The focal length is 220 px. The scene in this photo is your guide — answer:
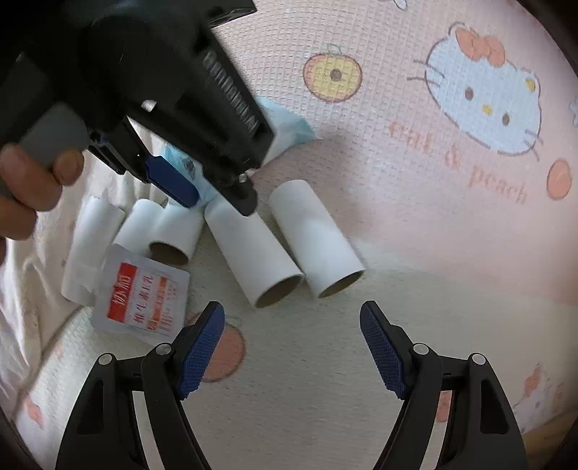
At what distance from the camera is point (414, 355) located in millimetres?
62

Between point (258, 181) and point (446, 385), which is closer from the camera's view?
point (446, 385)

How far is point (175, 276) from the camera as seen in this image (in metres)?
0.159

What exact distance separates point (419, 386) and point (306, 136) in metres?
0.232

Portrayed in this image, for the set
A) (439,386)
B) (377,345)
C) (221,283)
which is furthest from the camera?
(221,283)

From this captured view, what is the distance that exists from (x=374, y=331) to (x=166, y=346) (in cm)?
8.7

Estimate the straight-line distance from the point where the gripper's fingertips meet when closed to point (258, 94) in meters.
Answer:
0.225

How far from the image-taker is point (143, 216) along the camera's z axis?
15.9 centimetres

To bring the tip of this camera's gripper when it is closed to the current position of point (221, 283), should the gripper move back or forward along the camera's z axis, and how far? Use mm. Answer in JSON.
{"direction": "forward", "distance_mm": 45}

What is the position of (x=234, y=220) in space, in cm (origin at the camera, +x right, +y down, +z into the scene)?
(-4.0, -1.6, 16.3)

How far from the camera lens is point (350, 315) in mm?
167

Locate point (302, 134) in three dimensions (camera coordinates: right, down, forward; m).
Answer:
(0.014, -0.114, 0.216)

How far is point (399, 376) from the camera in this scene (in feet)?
0.198

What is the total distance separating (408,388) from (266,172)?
212mm

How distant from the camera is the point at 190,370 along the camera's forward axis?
6.2 cm

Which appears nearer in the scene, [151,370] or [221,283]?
[151,370]

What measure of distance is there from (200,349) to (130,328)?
0.095 meters

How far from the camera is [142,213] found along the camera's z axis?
6.28 inches

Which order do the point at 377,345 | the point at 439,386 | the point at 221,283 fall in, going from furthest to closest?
the point at 221,283 → the point at 377,345 → the point at 439,386

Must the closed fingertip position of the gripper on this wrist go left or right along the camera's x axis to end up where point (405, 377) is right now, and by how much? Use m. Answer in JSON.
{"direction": "right", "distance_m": 0.038}

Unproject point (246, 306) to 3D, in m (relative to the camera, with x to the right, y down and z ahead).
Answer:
(-0.033, 0.051, 0.168)

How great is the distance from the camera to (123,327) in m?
0.118

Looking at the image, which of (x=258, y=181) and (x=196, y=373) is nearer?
(x=196, y=373)

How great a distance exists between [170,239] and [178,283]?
0.035m

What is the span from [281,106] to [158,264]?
0.672 feet

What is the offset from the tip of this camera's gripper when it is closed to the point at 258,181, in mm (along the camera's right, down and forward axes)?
(-32, -97, 86)

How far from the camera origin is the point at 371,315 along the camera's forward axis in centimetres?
9.7
